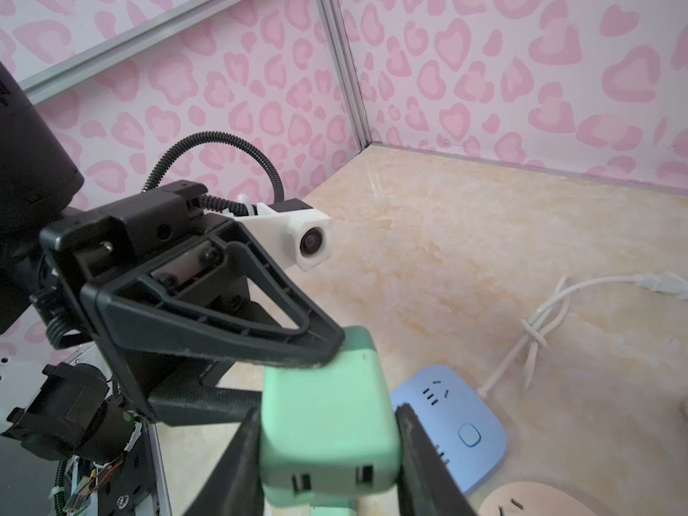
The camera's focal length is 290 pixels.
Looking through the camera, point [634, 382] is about 28.2 centimetres away.
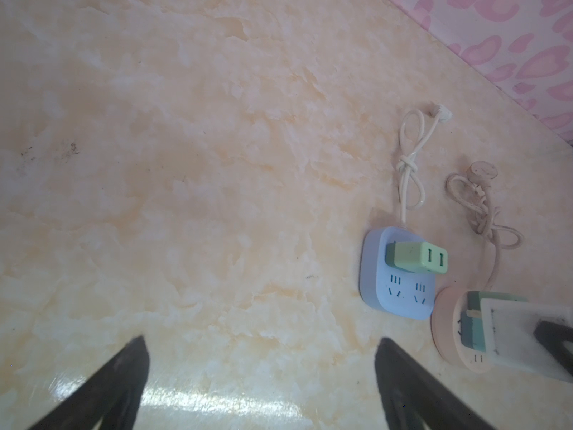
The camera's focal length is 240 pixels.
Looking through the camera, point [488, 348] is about 25.0 centimetres away.
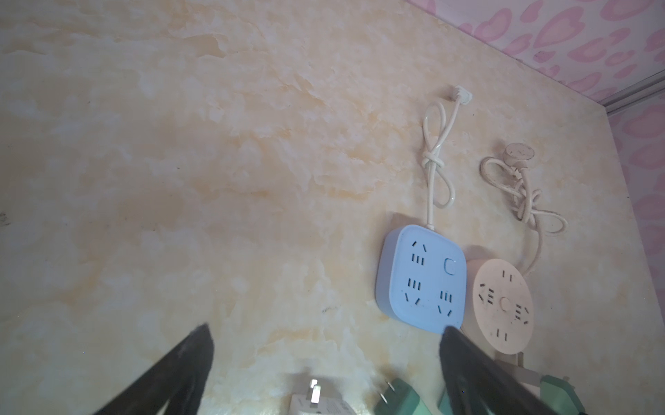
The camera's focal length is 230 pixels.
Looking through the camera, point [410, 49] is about 37.4 centimetres away.
